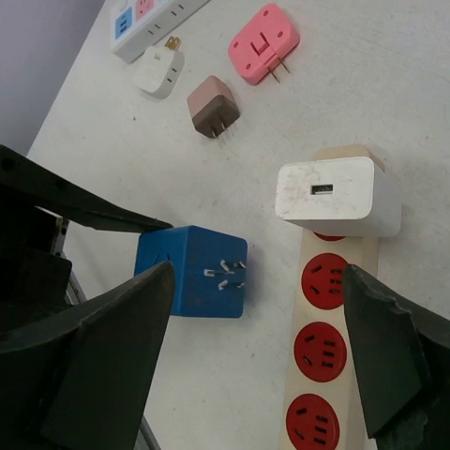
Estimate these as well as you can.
If the blue plug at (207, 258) rolls and bumps the white charger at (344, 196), does the white charger get pushed left or right as the camera sees it? right
If someone pokes the right side of the white charger from the camera's perspective, does it slide farther or closer with respect to the blue plug? closer
Would a gripper entering from the left border of the photo reach the beige power strip sooner than one entering from the right border? no
